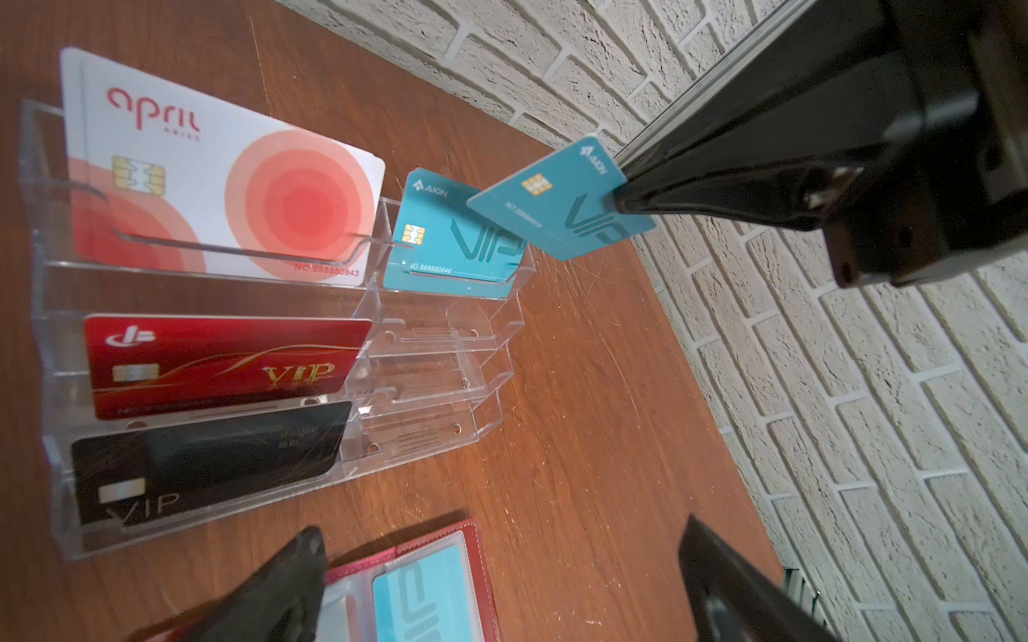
true width of the teal credit card @ <451, 255>: 5.6 cm
larger camera distance the teal credit card @ <451, 255> or the black VIP card @ <155, 473>: the teal credit card
